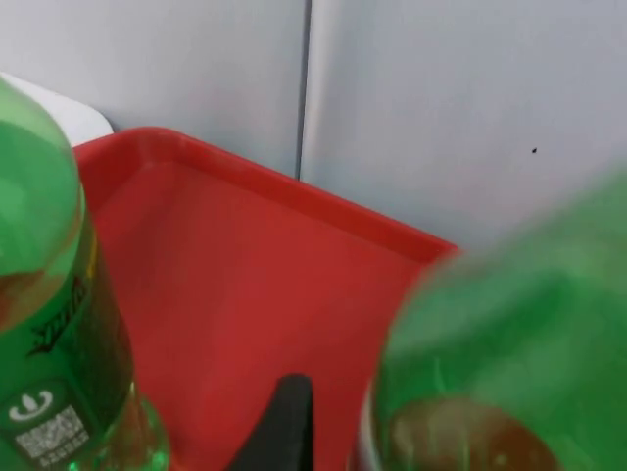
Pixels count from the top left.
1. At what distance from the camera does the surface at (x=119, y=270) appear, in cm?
About 29.2 cm.
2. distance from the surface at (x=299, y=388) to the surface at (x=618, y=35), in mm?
About 171 mm.
